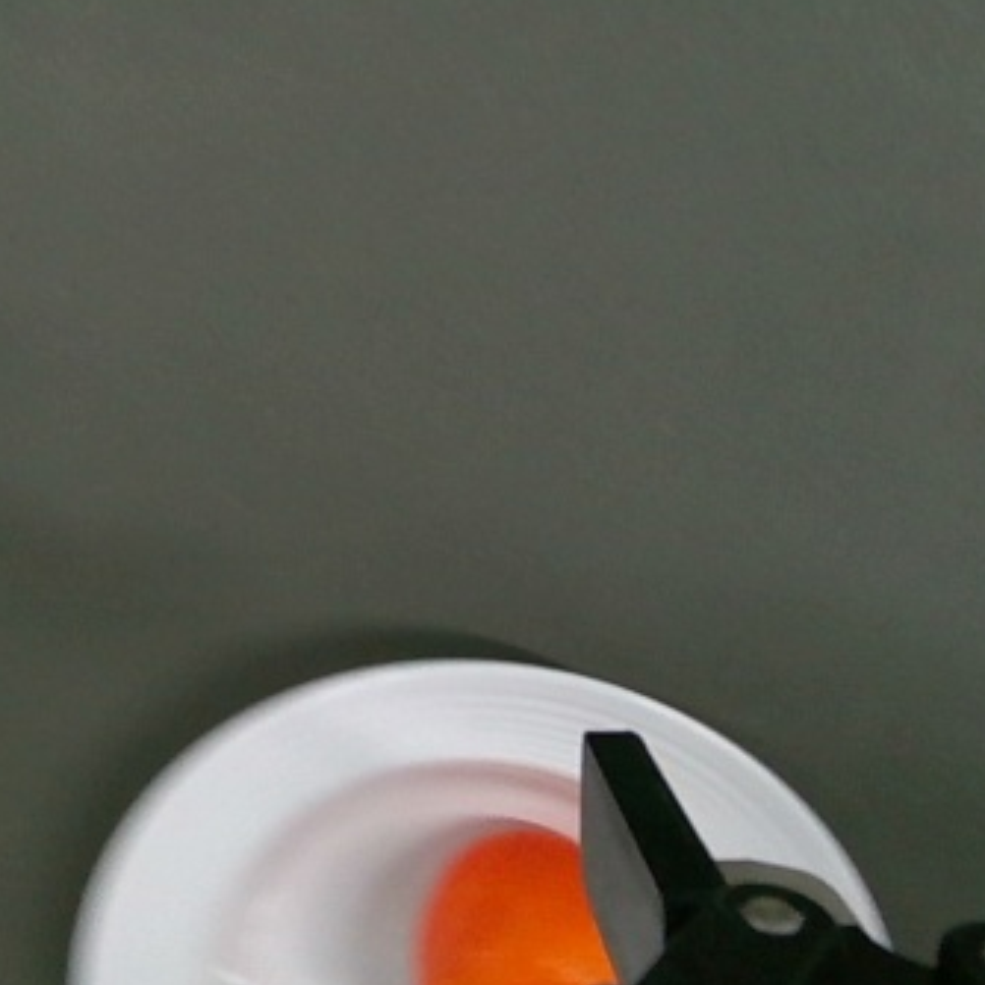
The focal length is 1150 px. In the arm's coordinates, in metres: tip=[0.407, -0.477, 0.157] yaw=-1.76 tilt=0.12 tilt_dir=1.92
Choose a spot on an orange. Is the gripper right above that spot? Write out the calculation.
Orange: pixel (508, 959)
Spot straight below the gripper: (348, 513)
Gap right in the image ≈ 0.043 m
Gap up in the image ≈ -0.095 m
Image right, in the arm's axes = (cos(yaw), sin(yaw)) = (cos(-1.76), sin(-1.76)) = (-0.188, -0.982)
Image up, in the arm's axes = (-sin(yaw), cos(yaw)) = (0.982, -0.188)
Move = gap right · image right + gap up · image up = 0.043 · (-0.188, -0.982) + (-0.095) · (0.982, -0.188) = (-0.101, -0.024) m
New position = tip + move = (0.407, -0.477) + (-0.101, -0.024) = (0.306, -0.501) m
Distance to move = √((-0.101)² + (-0.024)²) = 0.104 m
Lined up (within 0.02 m)? 0.104 ≥ 0.02, so no
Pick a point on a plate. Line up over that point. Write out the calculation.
Plate: pixel (317, 853)
Spot straight below the gripper: (348, 513)
Gap right in the image ≈ -0.009 m
Gap up in the image ≈ -0.095 m
Image right, in the arm's axes = (cos(yaw), sin(yaw)) = (cos(-1.76), sin(-1.76)) = (-0.188, -0.982)
Image up, in the arm's axes = (-sin(yaw), cos(yaw)) = (0.982, -0.188)
Move = gap right · image right + gap up · image up = -0.009 · (-0.188, -0.982) + (-0.095) · (0.982, -0.188) = (-0.092, 0.027) m
New position = tip + move = (0.407, -0.477) + (-0.092, 0.027) = (0.315, -0.450) m
Distance to move = √((-0.092)² + 0.027²) = 0.096 m
Lined up already (within 0.02 m)? 0.096 ≥ 0.02, so no
